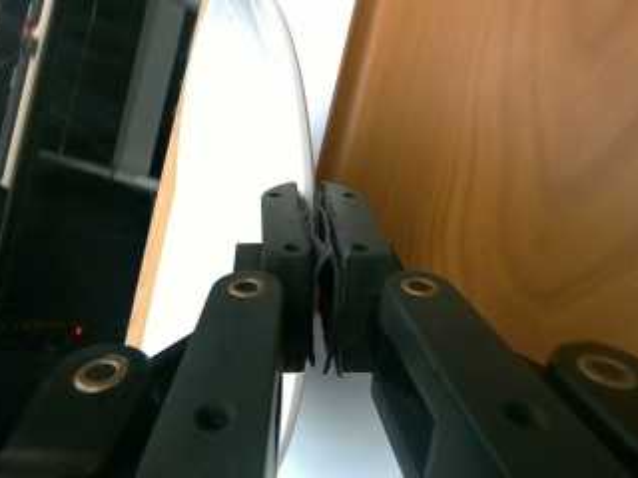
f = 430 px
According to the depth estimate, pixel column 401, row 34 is 23.6 centimeters from the camera.
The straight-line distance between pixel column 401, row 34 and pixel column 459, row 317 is 20.6 centimeters.
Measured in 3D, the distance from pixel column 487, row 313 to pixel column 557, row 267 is 3.0 centimeters.
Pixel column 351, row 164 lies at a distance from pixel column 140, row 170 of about 164.1 centimeters.
